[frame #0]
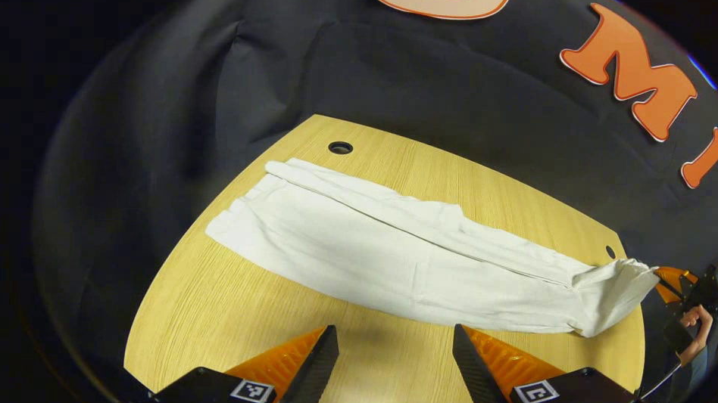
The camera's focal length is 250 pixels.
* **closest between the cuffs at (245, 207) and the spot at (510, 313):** the spot at (510, 313)
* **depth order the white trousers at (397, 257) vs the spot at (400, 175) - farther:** the spot at (400, 175)
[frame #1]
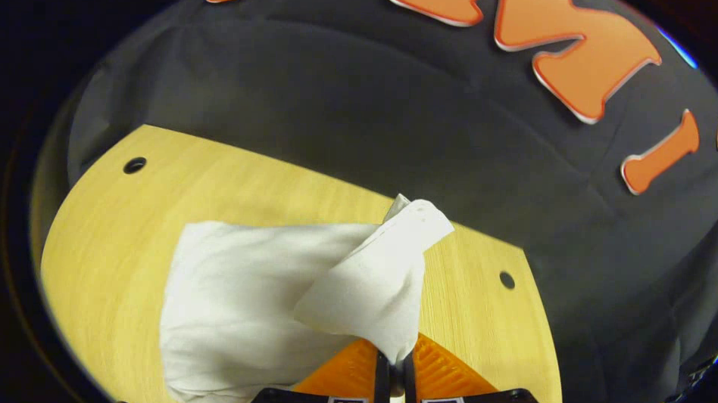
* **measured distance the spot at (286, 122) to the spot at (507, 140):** 35 centimetres
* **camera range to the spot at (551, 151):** 29 centimetres
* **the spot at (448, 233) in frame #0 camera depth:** 30 centimetres
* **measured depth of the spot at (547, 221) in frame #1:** 43 centimetres
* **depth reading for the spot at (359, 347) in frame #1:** 10 centimetres
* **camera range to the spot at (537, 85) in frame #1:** 22 centimetres
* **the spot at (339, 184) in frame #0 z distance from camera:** 34 centimetres
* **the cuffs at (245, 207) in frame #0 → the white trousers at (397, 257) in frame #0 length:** 21 centimetres
